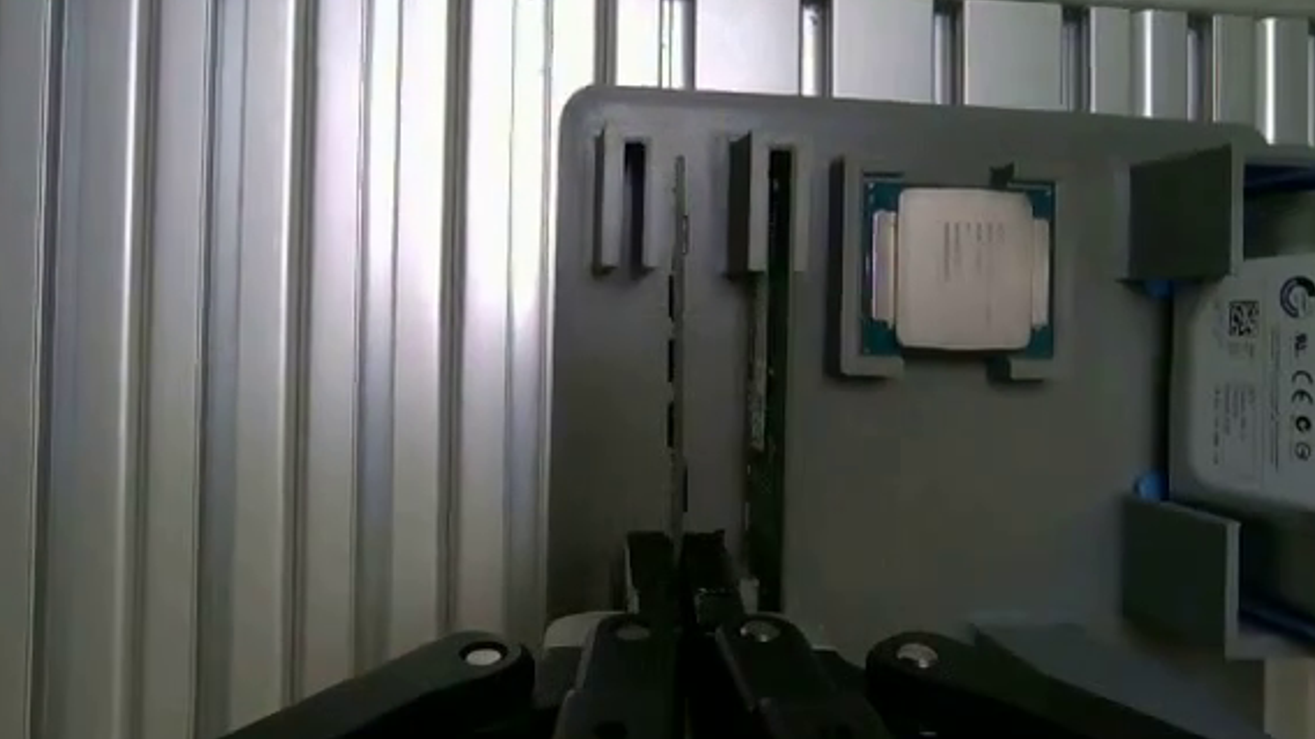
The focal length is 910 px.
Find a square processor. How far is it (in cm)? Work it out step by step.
Location: (957, 267)
Opposite edges: (957, 354), (959, 189)
Apparent span = sqrt((959 - 957)^2 + (354 - 189)^2) = 165 px
True span: about 4.3 cm
Distance = focal length * true span / apparent span = 910 * 4.3 / 165 = 23.7 cm
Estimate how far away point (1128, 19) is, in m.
0.27
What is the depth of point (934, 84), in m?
0.26
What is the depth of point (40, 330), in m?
0.23
